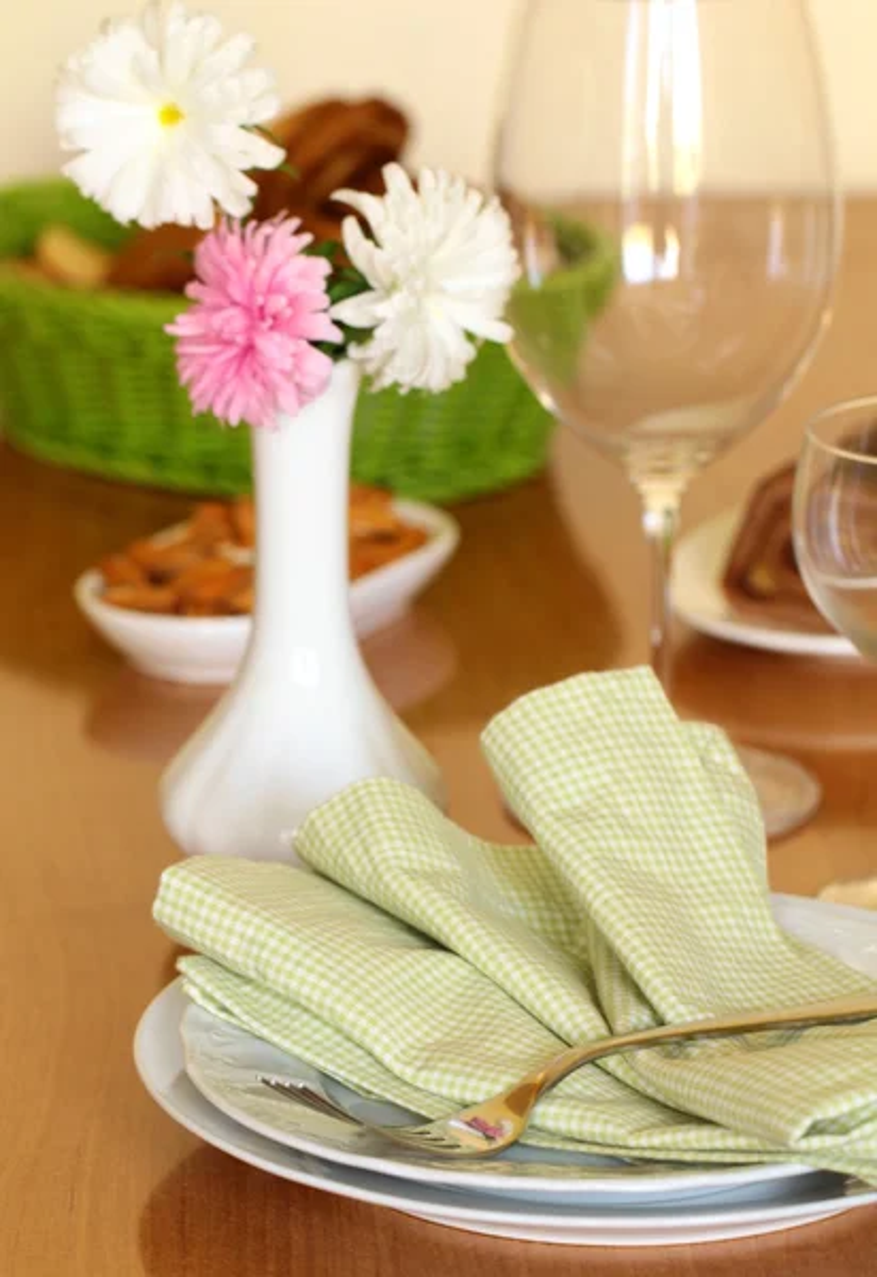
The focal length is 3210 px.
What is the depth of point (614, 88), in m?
1.07
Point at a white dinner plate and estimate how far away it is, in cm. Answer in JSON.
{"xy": [509, 1171], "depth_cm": 81.7}
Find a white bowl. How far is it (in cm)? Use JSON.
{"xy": [233, 633], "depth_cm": 125.4}
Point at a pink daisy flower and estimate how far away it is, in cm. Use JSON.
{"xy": [254, 324], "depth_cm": 97.0}
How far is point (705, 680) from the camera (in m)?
1.25
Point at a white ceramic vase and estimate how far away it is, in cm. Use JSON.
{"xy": [294, 665], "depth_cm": 105.0}
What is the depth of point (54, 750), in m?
1.20
